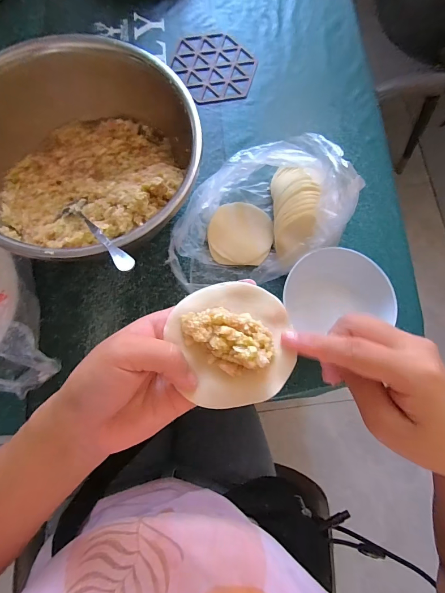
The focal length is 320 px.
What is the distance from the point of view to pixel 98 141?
418 millimetres

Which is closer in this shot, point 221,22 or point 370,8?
point 221,22

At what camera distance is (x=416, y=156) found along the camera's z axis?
1.253 m

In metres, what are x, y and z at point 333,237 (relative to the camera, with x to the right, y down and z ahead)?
(0.131, -0.070, 0.379)

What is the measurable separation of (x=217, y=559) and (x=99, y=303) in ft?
0.942

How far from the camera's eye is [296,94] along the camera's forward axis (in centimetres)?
50.0

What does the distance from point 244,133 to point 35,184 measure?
29.0 centimetres

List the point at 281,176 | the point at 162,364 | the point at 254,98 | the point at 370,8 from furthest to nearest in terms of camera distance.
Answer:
the point at 370,8
the point at 254,98
the point at 281,176
the point at 162,364

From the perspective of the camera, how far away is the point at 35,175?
1.330ft

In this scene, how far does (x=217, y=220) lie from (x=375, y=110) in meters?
0.325

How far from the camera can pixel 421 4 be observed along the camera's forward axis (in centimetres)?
86.9

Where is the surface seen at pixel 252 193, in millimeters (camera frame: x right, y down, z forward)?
(40, -140, 436)

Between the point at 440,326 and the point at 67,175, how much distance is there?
58.69 inches

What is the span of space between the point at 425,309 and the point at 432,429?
1433mm

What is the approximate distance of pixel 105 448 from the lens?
0.206 m

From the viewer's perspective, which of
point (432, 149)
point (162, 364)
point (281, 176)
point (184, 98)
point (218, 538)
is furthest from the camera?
point (432, 149)

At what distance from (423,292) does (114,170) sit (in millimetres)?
1399

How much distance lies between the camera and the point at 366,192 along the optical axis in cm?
44.2

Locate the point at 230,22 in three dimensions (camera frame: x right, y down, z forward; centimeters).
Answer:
(1.2, -43.4, 51.0)

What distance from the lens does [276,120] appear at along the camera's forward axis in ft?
1.563

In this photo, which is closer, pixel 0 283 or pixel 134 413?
pixel 134 413

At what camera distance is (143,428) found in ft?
0.672

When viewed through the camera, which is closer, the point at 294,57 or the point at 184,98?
the point at 184,98
